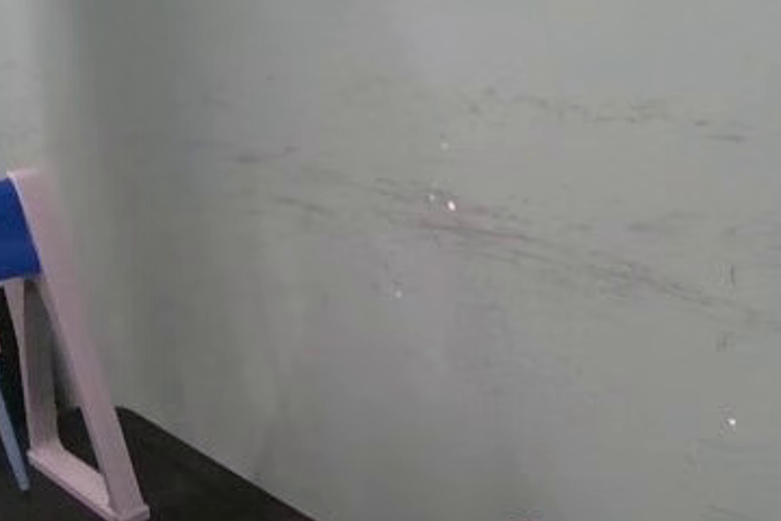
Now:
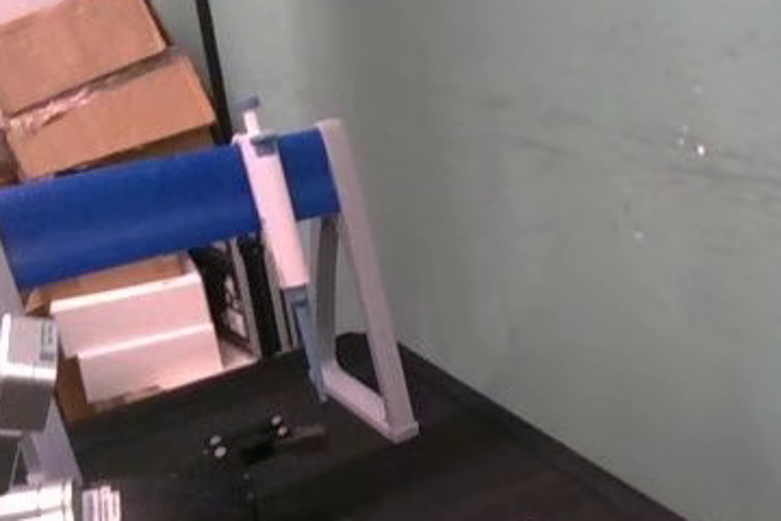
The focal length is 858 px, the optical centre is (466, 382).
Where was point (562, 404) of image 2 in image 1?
[336, 471]
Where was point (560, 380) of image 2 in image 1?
[332, 446]
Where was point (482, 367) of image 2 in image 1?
[253, 436]
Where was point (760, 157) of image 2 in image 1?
[507, 212]
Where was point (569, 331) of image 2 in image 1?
[337, 394]
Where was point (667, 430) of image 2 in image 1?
[440, 493]
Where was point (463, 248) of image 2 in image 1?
[225, 310]
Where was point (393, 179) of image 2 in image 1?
[149, 238]
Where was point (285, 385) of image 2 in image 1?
out of view
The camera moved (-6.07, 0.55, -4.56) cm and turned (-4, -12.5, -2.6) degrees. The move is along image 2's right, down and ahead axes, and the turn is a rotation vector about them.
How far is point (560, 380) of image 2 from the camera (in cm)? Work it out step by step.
Match in image 1: (332, 446)
Lens distortion: small
Without the rotation = (332, 446) rotated by (4, 12.5, 2.6) degrees = (519, 384)
Disparity in x = 519 - 560 = -41 px
Pixels from centre = 519 - 466 = 53 px
Depth = (focal length · move right - pixels from centre · move ahead) / disparity = (858 · (-6.07) - 53 · (-4.56)) / (-41) = (-5208.06 - (-241.68)) / (-41) = -4966.38 / (-41) = 121.1 cm
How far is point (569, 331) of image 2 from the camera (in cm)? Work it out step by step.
Match in image 1: (337, 394)
Lens distortion: small
Without the rotation = (337, 394) rotated by (4, 12.5, 2.6) degrees = (526, 332)
Disparity in x = 526 - 569 = -43 px
Pixels from centre = 526 - 466 = 60 px
Depth = (focal length · move right - pixels from centre · move ahead) / disparity = (858 · (-6.07) - 60 · (-4.56)) / (-43) = (-5208.06 - (-273.6)) / (-43) = -4934.46 / (-43) = 114.8 cm
